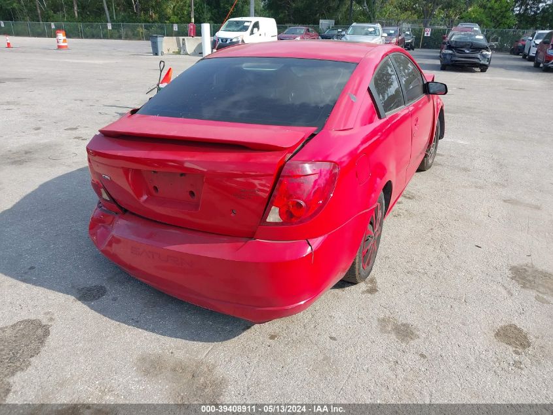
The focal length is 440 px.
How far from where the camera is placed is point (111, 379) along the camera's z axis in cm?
229

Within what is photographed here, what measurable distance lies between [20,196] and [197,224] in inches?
124

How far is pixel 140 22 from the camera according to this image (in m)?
60.2

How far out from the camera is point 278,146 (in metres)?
2.26

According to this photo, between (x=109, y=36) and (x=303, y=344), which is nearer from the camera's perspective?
(x=303, y=344)

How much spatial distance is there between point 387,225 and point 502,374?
189cm

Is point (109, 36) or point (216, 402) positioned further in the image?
point (109, 36)

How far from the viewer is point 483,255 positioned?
11.9 feet

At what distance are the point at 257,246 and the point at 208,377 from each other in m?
0.74

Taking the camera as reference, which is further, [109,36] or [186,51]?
[109,36]

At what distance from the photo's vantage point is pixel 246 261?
225 centimetres

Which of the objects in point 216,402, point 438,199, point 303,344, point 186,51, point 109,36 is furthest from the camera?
point 109,36

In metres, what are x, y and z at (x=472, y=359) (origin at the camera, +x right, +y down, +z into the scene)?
(1.09, 0.85, 2.47)

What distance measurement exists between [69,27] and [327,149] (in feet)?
188

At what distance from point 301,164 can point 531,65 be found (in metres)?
26.4

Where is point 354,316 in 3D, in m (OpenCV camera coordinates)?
(0.49, 0.69, 2.81)

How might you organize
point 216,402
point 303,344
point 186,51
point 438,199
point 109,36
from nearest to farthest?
point 216,402
point 303,344
point 438,199
point 186,51
point 109,36

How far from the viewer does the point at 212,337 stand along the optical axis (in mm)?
2617

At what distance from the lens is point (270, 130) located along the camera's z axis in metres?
2.46

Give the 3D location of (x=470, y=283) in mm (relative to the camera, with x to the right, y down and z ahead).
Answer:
(1399, 549, 3206)

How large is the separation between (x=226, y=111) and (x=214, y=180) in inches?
28.2

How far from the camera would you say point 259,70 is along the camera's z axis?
10.4 ft

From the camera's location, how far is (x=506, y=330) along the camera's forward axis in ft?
8.91
